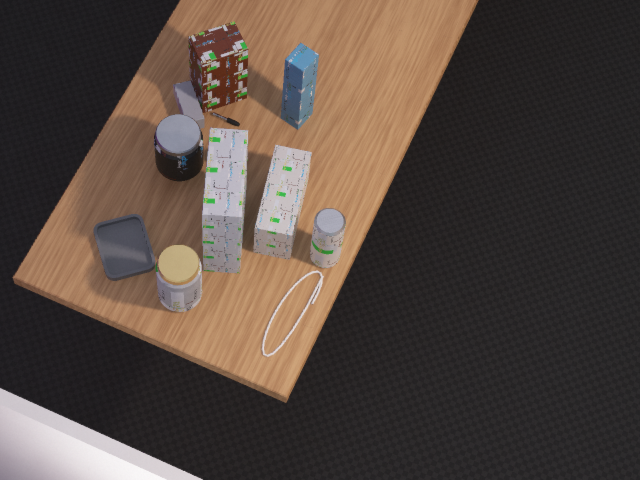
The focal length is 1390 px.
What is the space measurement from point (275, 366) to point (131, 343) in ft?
2.408

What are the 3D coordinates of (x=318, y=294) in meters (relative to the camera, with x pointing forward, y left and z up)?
(2.394, 0.003, -0.094)

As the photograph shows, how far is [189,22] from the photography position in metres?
2.626

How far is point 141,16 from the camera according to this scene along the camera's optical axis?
336.1cm

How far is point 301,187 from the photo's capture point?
2.374 metres

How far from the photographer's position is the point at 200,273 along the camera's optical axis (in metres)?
2.284

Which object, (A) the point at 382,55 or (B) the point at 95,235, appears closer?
(B) the point at 95,235

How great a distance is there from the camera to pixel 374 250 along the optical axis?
10.240 feet

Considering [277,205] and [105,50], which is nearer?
[277,205]

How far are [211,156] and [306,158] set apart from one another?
0.694ft

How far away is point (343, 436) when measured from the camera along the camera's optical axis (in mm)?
2923

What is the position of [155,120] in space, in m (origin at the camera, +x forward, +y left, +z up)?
(2.527, 0.300, 0.218)

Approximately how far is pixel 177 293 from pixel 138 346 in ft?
2.387

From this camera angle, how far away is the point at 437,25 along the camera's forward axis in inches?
104.70

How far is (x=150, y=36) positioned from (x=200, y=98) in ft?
2.887

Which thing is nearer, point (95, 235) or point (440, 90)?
point (95, 235)

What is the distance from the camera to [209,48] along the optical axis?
240.9 cm
